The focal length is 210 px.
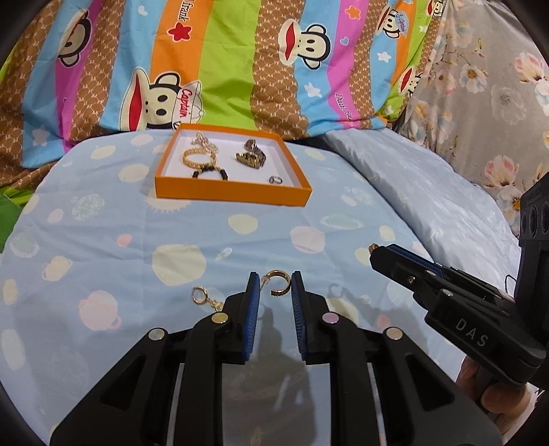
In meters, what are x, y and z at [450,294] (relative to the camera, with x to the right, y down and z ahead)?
(0.083, 0.034, 0.070)

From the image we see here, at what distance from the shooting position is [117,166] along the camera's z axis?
0.257m

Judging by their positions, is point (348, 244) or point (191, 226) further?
point (348, 244)

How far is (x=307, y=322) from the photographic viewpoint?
7.7 centimetres

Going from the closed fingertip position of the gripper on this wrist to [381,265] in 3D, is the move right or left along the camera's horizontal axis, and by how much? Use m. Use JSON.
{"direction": "right", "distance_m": 0.077}

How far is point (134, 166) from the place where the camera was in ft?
0.876

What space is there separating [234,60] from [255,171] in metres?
0.363

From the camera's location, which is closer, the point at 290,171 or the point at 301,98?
the point at 290,171

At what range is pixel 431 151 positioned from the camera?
2.982ft

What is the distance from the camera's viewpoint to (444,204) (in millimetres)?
431

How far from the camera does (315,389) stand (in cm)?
13.0

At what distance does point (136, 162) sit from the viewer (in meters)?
0.275

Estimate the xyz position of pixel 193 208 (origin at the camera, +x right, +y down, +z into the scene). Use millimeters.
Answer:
(-97, -18, 240)

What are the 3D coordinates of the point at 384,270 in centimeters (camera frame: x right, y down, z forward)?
(7.8, 3.4, 13.3)

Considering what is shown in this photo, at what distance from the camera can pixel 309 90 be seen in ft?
1.828

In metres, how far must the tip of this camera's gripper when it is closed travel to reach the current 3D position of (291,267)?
0.089

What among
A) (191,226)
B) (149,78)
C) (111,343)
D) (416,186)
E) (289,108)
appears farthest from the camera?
(289,108)

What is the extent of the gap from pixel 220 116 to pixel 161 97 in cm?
16.3

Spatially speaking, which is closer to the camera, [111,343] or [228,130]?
[111,343]

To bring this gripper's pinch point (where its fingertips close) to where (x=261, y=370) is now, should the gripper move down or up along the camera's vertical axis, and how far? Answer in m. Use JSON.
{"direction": "down", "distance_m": 0.080}

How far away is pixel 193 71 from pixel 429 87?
1.162 m

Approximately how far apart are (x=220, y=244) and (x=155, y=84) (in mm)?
432

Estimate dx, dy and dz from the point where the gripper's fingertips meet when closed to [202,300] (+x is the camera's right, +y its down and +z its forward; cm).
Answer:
(-6.1, 3.2, 3.6)

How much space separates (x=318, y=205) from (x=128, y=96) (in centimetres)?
49.7

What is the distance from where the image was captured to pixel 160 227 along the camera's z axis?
0.207m

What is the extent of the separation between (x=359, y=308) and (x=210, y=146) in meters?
0.346

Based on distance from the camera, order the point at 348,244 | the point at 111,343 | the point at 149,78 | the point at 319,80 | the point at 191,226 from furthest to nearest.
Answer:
the point at 319,80
the point at 149,78
the point at 348,244
the point at 191,226
the point at 111,343
